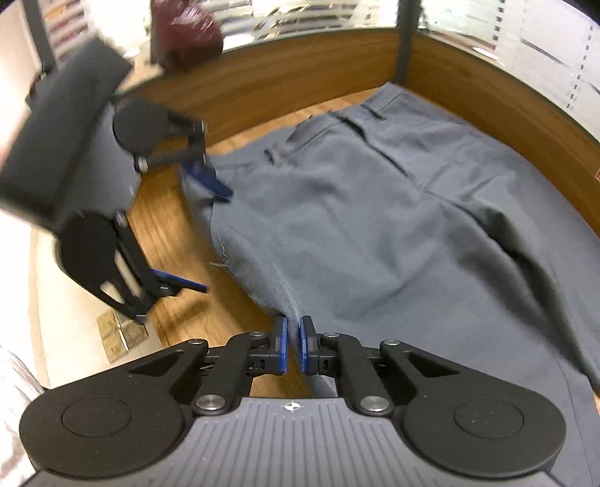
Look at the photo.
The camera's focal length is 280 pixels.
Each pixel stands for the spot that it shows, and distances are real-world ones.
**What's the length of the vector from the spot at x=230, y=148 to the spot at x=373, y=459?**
Roughly 40.7 centimetres in a straight line.

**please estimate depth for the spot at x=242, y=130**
Estimated at 39.8 centimetres.

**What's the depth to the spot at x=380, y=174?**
Maybe 30.5 centimetres.

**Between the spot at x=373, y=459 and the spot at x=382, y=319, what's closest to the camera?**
I'd say the spot at x=373, y=459.

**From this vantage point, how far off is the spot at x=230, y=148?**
Looks like 38.1 centimetres.

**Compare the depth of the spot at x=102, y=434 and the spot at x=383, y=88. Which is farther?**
Looks like the spot at x=383, y=88.

